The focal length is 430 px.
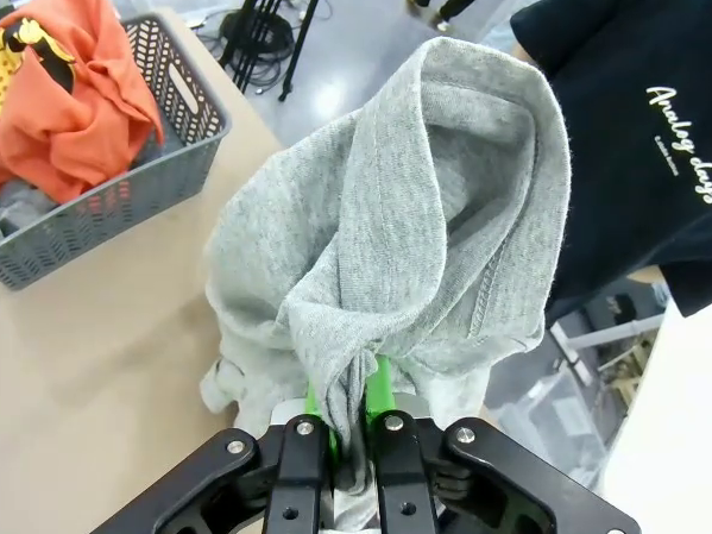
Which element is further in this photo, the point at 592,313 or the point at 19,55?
the point at 592,313

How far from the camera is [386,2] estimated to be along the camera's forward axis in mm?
2394

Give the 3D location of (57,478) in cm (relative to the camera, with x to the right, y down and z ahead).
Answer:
(-30.8, 21.5, 33.1)

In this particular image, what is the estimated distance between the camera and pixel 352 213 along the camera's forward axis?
0.372 ft

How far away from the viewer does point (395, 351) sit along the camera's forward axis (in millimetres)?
130

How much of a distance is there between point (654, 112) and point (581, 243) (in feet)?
0.66

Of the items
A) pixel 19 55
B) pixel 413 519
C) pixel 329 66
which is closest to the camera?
pixel 413 519

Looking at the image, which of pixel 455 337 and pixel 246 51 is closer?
pixel 455 337

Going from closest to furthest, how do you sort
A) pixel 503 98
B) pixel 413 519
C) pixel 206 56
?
pixel 413 519 < pixel 503 98 < pixel 206 56

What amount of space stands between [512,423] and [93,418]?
5.051 ft

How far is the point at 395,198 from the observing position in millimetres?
107

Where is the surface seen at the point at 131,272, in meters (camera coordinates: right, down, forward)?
(-0.254, 0.006, 0.445)

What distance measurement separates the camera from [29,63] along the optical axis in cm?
26.2

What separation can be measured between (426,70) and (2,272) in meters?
0.43

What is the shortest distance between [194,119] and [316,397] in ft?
1.47

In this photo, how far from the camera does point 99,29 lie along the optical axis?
32.5cm

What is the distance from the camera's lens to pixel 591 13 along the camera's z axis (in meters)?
0.40

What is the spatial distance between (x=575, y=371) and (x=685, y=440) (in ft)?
3.64

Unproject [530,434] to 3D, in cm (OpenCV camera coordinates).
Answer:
(71.3, 68.3, 158.2)

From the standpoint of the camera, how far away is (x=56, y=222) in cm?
33.1

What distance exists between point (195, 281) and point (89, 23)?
31.2 cm

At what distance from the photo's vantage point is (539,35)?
46.3 centimetres

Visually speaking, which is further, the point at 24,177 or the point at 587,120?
the point at 587,120
